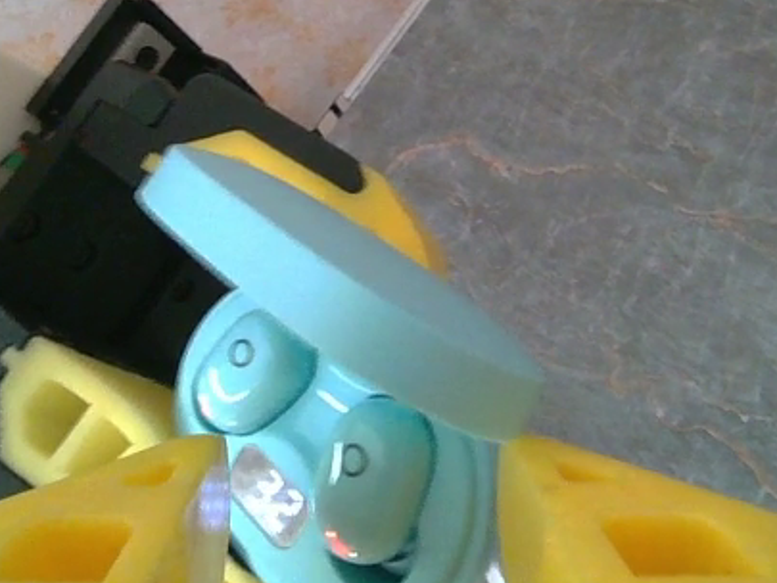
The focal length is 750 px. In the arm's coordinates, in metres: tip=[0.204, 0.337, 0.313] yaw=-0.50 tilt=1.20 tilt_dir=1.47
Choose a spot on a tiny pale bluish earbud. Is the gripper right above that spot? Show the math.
Tiny pale bluish earbud: pixel (375, 480)
Where the gripper would land: (385, 474)
Gap right in the image ≈ -0.002 m
Gap up in the image ≈ -0.001 m
Image right, in the arm's axes = (cos(yaw), sin(yaw)) = (cos(-0.50), sin(-0.50)) = (0.878, -0.479)
Image up, in the arm's axes = (-sin(yaw), cos(yaw)) = (0.479, 0.878)
Move = gap right × image right + gap up × image up = -0.002 × (0.878, -0.479) + (-0.001) × (0.479, 0.878) = (-0.002, 0.000) m
Goal = tip + move = (0.204, 0.337) + (-0.002, 0.000) = (0.202, 0.337) m
Distance to move = √((-0.002)² + 0.000²) = 0.002 m
Lined up (within 0.02 m)? 0.002 < 0.02, so yes
